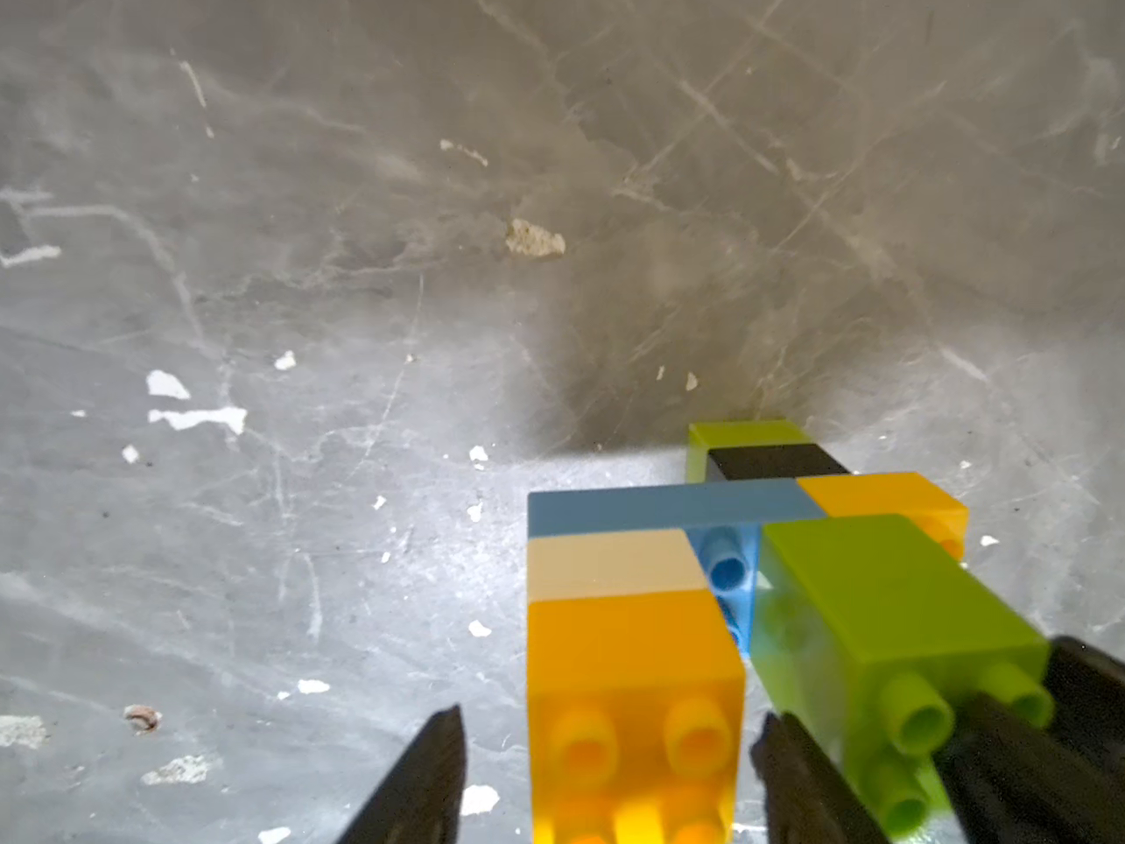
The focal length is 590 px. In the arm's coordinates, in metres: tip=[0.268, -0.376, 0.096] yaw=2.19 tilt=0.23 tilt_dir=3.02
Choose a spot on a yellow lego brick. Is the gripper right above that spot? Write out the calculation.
Yellow lego brick: at (636, 673)
Spot straight below the gripper: (603, 750)
Gap right in the picture ≈ 0.004 m
Gap up in the picture ≈ 0.017 m
Picture right, in the arm's axes = (cos(yaw), sin(yaw)) = (cos(2.19), sin(2.19)) = (-0.580, 0.814)
Picture up, in the arm's axes = (-sin(yaw), cos(yaw)) = (-0.814, -0.580)
Move = gap right × picture right + gap up × picture up = 0.004 × (-0.580, 0.814) + 0.017 × (-0.814, -0.580) = (-0.016, -0.007) m
New position = tip + move = (0.268, -0.376) + (-0.016, -0.007) = (0.252, -0.383) m
Distance to move = √((-0.016)² + (-0.007)²) = 0.017 m
Lined up (within 0.02 m)? 0.017 < 0.02, so yes
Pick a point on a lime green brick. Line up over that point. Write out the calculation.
Lime green brick: at (741, 432)
Spot straight below the gripper: (603, 750)
Gap right in the picture ≈ 0.053 m
Gap up in the picture ≈ 0.024 m
Picture right, in the arm's axes = (cos(yaw), sin(yaw)) = (cos(2.19), sin(2.19)) = (-0.580, 0.814)
Picture up, in the arm's axes = (-sin(yaw), cos(yaw)) = (-0.814, -0.580)
Move = gap right × picture right + gap up × picture up = 0.053 × (-0.580, 0.814) + 0.024 × (-0.814, -0.580) = (-0.050, 0.029) m
New position = tip + move = (0.268, -0.376) + (-0.050, 0.029) = (0.218, -0.347) m
Distance to move = √((-0.050)² + 0.029²) = 0.058 m
Lined up before the move (within 0.02 m)? 0.058 ≥ 0.02, so no
